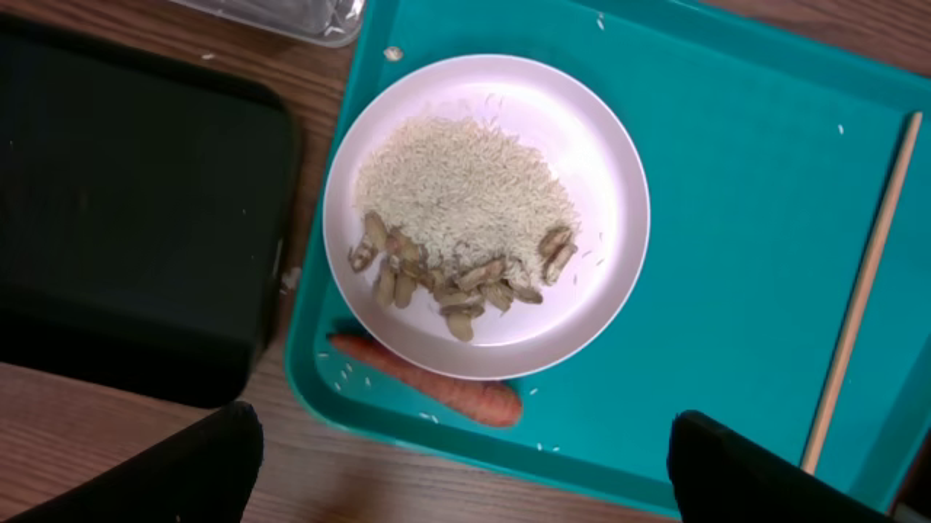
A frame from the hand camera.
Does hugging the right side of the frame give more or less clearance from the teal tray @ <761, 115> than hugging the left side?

less

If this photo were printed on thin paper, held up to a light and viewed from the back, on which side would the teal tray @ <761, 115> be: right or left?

left

